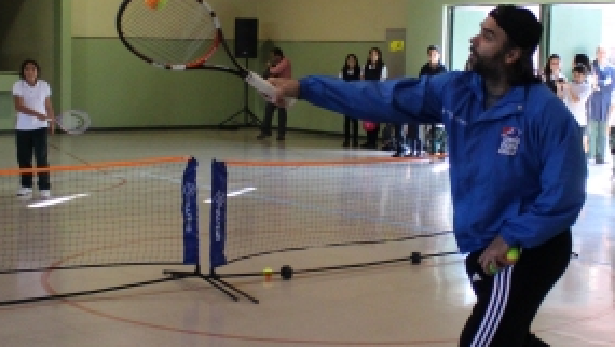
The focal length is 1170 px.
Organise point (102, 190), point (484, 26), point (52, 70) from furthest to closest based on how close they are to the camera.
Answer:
point (52, 70), point (102, 190), point (484, 26)

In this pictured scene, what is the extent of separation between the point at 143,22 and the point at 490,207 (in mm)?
3192

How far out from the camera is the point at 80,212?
44.9 ft

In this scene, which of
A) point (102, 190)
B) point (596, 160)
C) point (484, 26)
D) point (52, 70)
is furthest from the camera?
point (52, 70)

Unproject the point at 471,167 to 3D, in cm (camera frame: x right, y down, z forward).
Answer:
(71, -3, 507)

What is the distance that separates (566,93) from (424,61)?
4530mm

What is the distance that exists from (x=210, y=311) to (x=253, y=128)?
64.1 ft

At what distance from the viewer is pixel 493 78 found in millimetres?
5060

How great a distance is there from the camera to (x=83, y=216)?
13.3m

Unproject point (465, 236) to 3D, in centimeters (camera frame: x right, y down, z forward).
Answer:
(68, 27, 505)

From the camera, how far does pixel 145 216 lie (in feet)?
44.0

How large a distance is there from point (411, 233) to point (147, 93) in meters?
15.6

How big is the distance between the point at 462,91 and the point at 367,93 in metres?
0.44

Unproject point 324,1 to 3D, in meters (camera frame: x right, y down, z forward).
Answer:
(0.39, -3.87, 26.35)

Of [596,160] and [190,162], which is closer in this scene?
[190,162]

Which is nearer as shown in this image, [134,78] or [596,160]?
[596,160]

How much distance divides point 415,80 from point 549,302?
4.40 metres

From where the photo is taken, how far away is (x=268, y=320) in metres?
8.47

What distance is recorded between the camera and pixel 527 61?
16.5ft

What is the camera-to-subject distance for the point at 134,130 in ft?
88.3

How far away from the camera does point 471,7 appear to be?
22476mm

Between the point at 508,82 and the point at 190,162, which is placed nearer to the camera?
the point at 508,82

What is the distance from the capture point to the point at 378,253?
1133 centimetres
